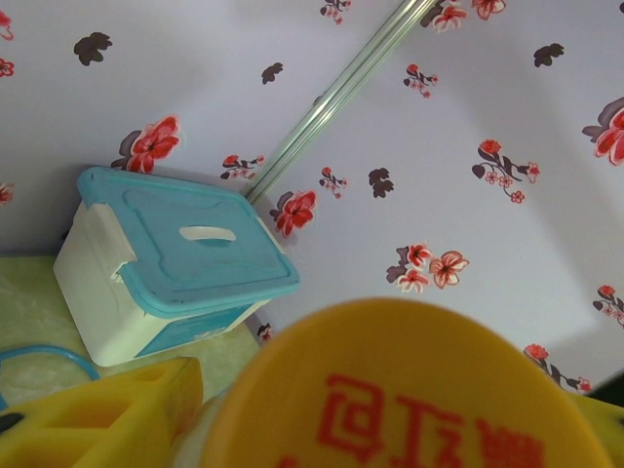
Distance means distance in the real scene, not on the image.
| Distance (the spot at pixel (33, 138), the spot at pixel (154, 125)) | 0.151 m |
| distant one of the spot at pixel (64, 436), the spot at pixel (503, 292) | the spot at pixel (503, 292) |
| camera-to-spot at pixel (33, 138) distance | 0.455 m |
